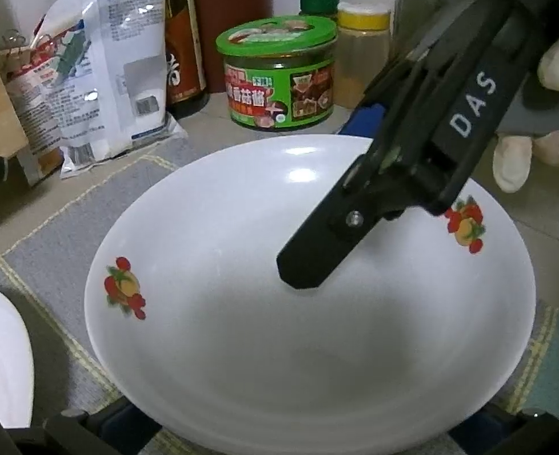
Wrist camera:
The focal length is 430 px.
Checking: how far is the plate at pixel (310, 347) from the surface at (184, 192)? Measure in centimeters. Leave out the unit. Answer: 10.0
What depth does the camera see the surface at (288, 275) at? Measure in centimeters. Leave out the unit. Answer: 14.8
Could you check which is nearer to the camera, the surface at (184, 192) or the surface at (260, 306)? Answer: surface at (260, 306)
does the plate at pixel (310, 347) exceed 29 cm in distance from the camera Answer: No.
